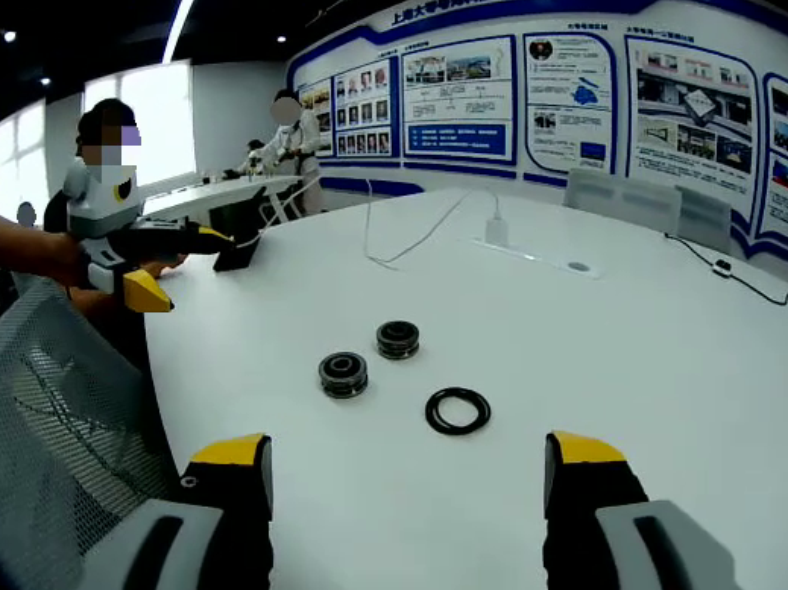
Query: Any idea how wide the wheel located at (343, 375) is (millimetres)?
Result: I'd put it at 37mm.
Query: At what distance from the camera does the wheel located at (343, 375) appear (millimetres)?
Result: The depth is 249mm.
